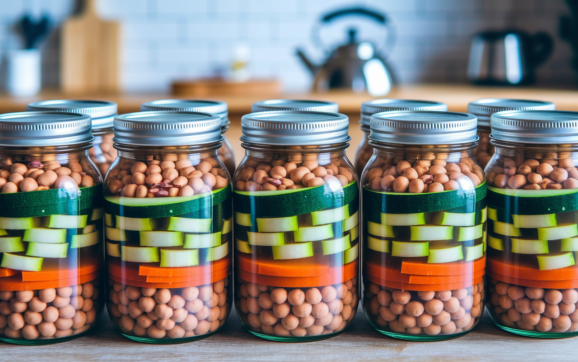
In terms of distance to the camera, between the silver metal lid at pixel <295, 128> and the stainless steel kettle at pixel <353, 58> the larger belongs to the stainless steel kettle.
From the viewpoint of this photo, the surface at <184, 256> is 67.2 cm away.
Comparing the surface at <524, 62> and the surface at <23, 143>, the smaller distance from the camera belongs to the surface at <23, 143>.
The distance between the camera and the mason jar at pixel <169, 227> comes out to 66.4 cm.
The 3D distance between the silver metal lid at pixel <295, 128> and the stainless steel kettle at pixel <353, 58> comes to 115.2 cm.
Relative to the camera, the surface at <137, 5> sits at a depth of 211.9 cm.
